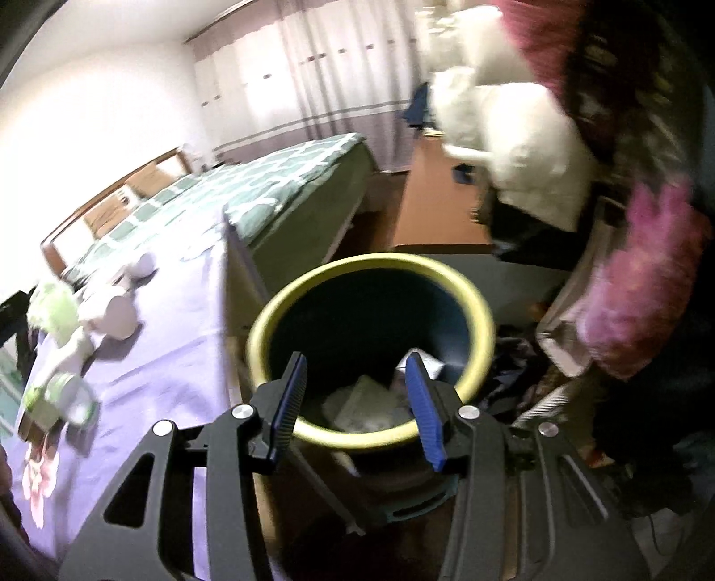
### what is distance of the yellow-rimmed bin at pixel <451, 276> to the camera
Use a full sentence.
The yellow-rimmed bin at pixel <451, 276> lies at roughly 0.287 m from the camera.

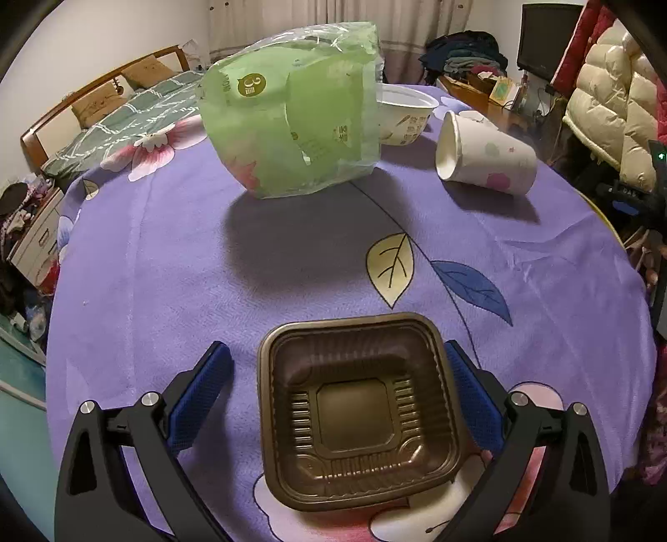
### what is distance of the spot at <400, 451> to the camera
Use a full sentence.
The spot at <400, 451> lies at roughly 0.087 m from the camera.

